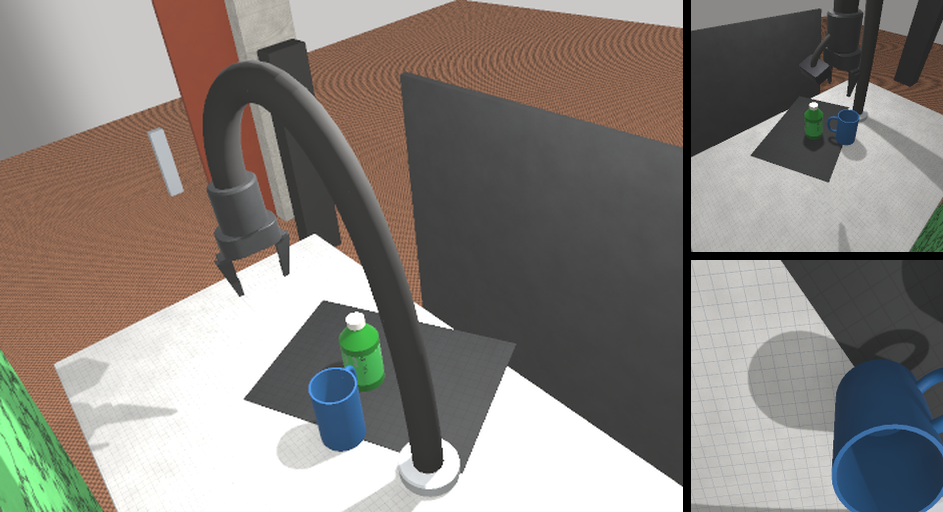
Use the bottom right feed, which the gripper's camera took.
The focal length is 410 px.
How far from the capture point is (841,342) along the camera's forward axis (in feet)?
1.086

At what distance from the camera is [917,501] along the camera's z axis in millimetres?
269

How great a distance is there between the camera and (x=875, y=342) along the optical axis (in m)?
0.329

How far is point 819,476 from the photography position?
38.7cm

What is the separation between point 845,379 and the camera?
13.10 inches

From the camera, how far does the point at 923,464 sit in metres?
0.291

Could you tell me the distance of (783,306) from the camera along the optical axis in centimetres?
32.4

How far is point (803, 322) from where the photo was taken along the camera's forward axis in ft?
1.076
